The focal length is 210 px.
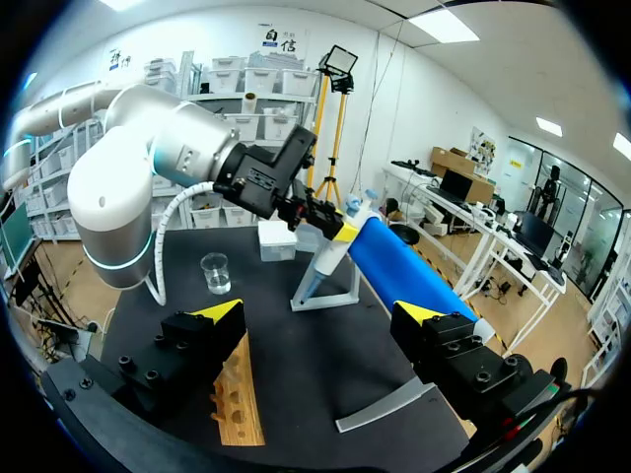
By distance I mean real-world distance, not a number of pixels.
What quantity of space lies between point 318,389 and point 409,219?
2.60m

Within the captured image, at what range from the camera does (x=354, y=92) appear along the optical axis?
205.6 centimetres

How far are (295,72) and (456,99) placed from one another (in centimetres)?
290.6

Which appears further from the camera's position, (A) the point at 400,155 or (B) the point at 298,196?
(A) the point at 400,155

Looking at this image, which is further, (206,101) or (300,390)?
(206,101)

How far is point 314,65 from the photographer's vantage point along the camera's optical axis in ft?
5.82

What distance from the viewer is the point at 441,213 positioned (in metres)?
2.69

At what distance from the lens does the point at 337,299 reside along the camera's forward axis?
47.7 centimetres

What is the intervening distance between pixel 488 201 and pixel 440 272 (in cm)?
187.7

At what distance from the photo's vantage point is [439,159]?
263.8 cm

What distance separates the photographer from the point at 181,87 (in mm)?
1108

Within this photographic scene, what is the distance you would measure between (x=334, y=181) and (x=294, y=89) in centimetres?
99.9

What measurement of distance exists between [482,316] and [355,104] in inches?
104.78

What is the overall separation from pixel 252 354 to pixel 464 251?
299.2cm

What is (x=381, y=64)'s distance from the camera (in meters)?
1.92

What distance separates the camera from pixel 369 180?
2.75 m

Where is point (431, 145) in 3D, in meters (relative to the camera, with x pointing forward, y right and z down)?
(2.748, 1.754, -1.348)

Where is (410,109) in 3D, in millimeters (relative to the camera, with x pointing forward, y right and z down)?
(2367, 1272, -1699)

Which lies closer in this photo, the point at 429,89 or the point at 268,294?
the point at 268,294

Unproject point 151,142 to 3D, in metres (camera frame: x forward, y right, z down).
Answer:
(0.150, -0.178, -0.093)

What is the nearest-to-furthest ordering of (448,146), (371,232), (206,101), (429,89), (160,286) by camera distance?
(160,286) → (371,232) → (206,101) → (429,89) → (448,146)

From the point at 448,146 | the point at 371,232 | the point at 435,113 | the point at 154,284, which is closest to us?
the point at 371,232

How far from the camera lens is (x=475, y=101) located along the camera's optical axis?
8.283 feet
